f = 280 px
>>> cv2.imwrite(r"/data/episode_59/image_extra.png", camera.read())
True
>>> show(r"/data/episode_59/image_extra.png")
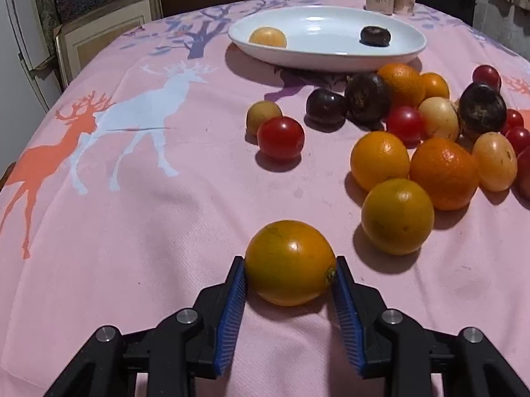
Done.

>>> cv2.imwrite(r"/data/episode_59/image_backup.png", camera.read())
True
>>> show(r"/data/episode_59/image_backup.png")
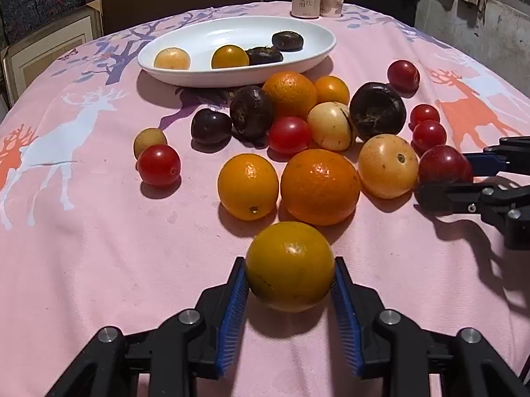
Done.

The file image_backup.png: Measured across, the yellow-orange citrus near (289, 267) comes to 0.035 m.
